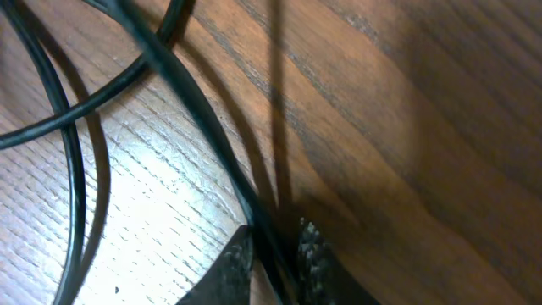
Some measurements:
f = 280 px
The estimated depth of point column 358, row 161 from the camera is 94 millimeters.
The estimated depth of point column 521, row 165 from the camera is 92 millimeters.
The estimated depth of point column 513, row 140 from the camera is 92 millimeters.
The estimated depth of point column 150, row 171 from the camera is 97 millimeters.
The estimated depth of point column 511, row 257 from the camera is 94 millimeters.
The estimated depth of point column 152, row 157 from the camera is 97 millimeters.
